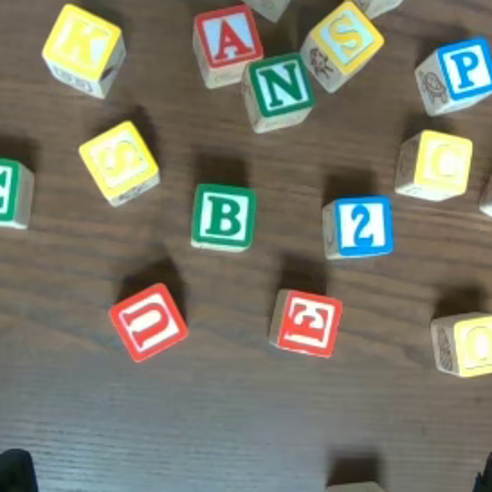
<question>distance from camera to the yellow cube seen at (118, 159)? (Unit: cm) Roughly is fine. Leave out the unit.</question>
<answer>29</answer>
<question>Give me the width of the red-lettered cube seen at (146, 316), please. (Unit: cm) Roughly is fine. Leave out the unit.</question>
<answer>3</answer>
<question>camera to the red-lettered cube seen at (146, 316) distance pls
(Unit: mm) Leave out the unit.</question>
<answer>289</answer>
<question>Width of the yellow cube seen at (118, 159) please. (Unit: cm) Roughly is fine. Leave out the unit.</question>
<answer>3</answer>
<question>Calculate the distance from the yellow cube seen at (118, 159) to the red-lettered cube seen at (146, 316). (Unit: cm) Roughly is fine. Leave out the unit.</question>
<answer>8</answer>
